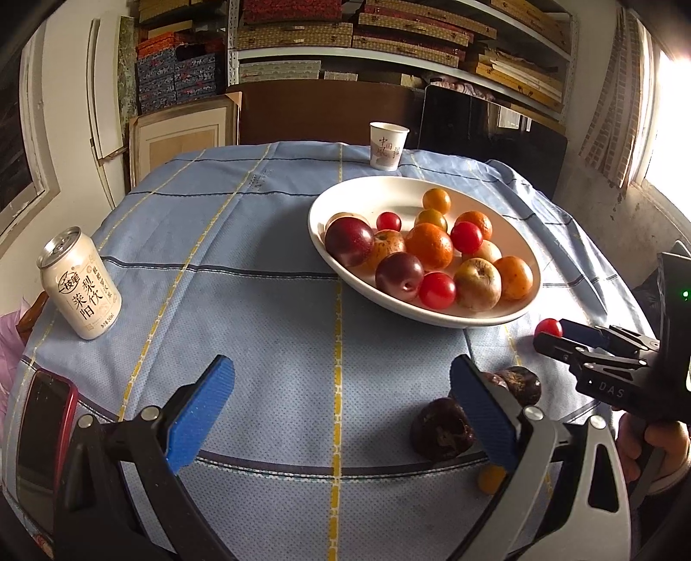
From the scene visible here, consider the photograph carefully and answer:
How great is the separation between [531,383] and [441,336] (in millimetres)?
85

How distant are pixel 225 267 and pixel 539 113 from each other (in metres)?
1.750

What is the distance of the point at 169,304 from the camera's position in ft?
0.664

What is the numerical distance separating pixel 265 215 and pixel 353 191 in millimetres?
112

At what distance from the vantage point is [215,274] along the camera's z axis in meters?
0.232

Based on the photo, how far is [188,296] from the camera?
0.691 feet

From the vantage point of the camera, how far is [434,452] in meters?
0.125

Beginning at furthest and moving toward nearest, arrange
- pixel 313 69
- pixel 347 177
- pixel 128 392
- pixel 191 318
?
1. pixel 313 69
2. pixel 347 177
3. pixel 191 318
4. pixel 128 392

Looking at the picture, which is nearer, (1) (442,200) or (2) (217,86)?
(1) (442,200)

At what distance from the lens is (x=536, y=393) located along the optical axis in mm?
133

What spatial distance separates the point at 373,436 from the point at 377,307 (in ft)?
0.351

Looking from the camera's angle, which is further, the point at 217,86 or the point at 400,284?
the point at 217,86

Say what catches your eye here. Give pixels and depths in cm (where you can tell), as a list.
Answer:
- small yellow fruit (490, 479): 10.7 cm
- white bowl (346, 268)
- drink can (80, 289)
- red phone (41, 427)
- paper cup (388, 145): 41.8 cm

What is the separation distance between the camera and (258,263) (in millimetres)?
248

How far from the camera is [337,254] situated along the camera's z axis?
203 millimetres

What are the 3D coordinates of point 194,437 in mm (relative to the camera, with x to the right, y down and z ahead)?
(-50, 52, 69)

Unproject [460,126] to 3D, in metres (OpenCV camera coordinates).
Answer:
(0.566, -0.754, 1.009)

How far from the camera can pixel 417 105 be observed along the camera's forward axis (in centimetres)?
101.5
